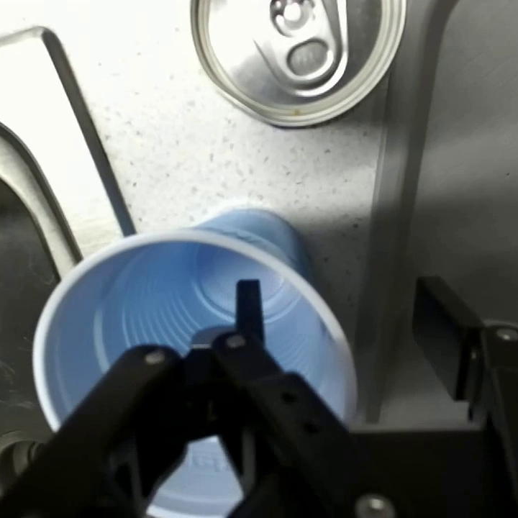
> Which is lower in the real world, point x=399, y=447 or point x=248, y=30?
Point x=248, y=30 is lower.
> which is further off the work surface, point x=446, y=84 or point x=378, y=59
Point x=378, y=59 is higher.
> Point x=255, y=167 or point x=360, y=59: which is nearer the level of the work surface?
It's point x=255, y=167.
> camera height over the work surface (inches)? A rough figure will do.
The camera is at 10 inches.
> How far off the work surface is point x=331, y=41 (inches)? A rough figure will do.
Its height is 4 inches.
